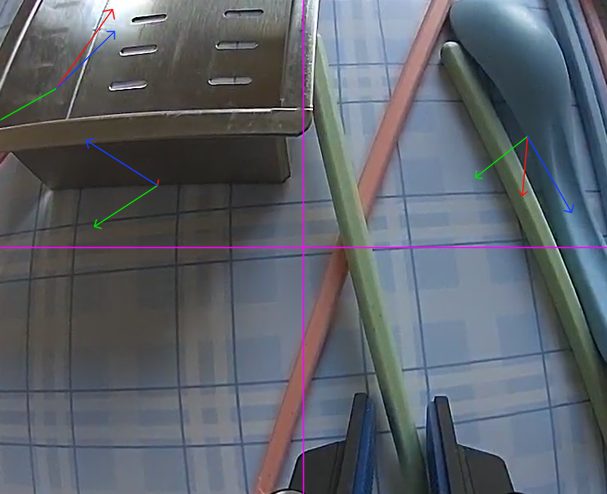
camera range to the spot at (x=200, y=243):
14.4 cm.
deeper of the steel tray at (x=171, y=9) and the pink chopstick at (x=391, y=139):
The steel tray.
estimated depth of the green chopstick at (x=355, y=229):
13.4 cm.
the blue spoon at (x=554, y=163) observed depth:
13.9 cm.
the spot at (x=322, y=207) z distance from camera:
14.6 cm.
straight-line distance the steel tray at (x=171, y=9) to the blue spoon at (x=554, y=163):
15.0 cm.
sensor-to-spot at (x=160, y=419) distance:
12.8 cm.
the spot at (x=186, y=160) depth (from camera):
13.4 cm.
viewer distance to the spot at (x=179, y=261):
14.2 cm.
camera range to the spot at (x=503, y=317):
13.3 cm.
